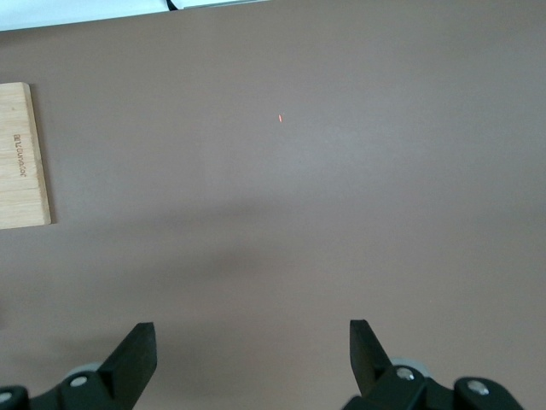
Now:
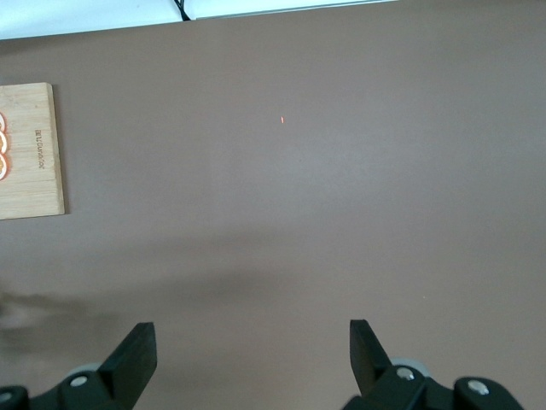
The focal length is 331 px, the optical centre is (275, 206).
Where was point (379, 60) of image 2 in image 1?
[383, 50]
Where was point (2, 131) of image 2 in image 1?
out of view
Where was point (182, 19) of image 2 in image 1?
[168, 8]
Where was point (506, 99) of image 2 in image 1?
[518, 90]
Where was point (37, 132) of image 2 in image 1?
[16, 137]
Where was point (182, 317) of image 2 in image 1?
[180, 327]
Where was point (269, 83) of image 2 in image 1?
[265, 78]
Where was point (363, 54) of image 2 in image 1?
[365, 44]
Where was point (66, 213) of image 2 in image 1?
[53, 222]
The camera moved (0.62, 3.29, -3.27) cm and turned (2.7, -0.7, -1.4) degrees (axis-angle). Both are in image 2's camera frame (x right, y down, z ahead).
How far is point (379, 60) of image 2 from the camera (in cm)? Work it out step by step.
Same point in image 1: (383, 50)
Lens distortion: small
Without the rotation = (383, 50) rotated by (-2.7, 0.7, 1.4) degrees = (389, 71)
Parallax in y = 71 - 60 = 11 px
Pixels from centre = 71 - 206 = -135 px
Depth = (focal length * move down - pixels from centre * move ahead) / parallax = (331 * 3.29 - (-135) * (-3.27)) / 11 = (1088.99 - 441.45) / 11 = 647.54 / 11 = 58.9 cm
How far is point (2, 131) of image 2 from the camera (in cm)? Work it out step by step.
Same point in image 1: out of view, so can't triangulate
Estimated depth ~ 58.3 cm
